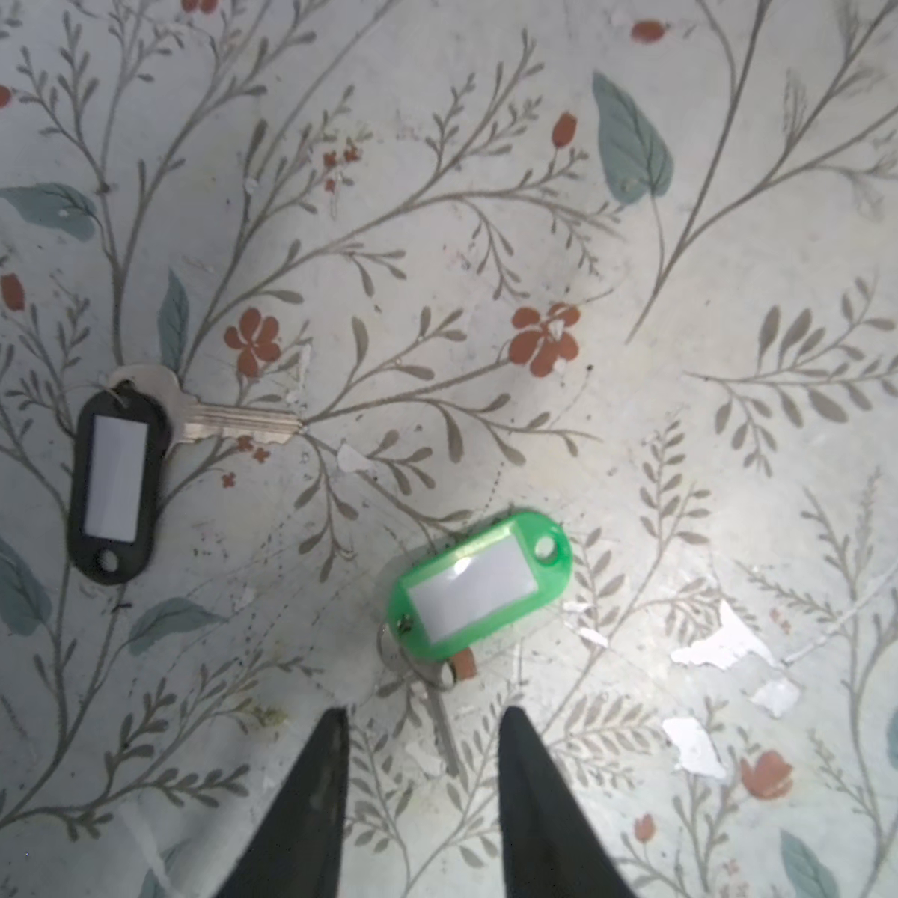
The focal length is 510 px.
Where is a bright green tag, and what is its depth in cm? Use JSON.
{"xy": [477, 593], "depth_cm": 12.6}
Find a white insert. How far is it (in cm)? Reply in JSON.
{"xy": [114, 480], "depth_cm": 13.2}
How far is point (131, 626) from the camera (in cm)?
13.6
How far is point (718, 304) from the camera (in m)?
0.13
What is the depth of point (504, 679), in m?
0.13
